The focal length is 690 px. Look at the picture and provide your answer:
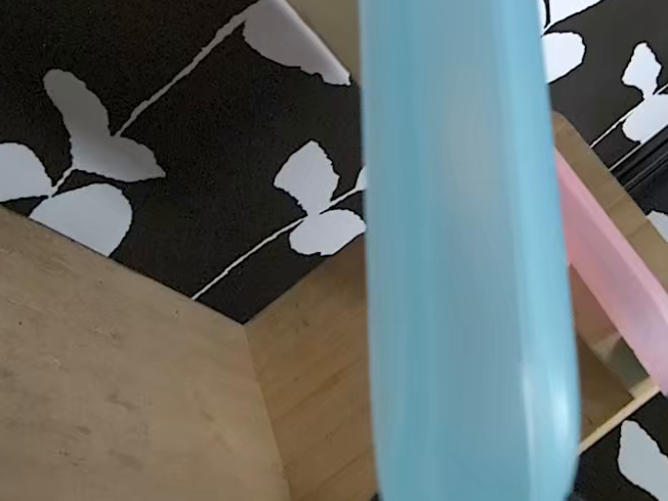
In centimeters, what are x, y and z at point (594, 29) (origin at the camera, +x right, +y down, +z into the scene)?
(25.6, -20.4, 62.7)

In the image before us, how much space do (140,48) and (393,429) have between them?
477mm

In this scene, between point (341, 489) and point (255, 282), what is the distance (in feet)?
1.033

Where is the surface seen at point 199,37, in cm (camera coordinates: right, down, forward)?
(-9.2, -14.5, 51.3)

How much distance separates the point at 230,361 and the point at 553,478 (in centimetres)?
43.3

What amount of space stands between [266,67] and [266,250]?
20.2cm

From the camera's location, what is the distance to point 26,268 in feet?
1.261

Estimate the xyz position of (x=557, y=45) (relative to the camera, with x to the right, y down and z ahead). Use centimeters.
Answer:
(21.7, -18.7, 62.9)

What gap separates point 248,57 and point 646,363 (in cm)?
39.7

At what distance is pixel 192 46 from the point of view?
51.6cm

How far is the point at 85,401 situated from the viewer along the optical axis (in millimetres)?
367

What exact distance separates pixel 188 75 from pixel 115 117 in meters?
0.058

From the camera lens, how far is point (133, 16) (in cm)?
48.8

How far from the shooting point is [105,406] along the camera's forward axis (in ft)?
1.226

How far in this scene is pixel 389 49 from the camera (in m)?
0.074

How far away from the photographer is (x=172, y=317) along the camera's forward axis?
1.531 feet

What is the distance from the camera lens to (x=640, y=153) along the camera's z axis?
0.805 meters

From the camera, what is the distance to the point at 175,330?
46.2 cm
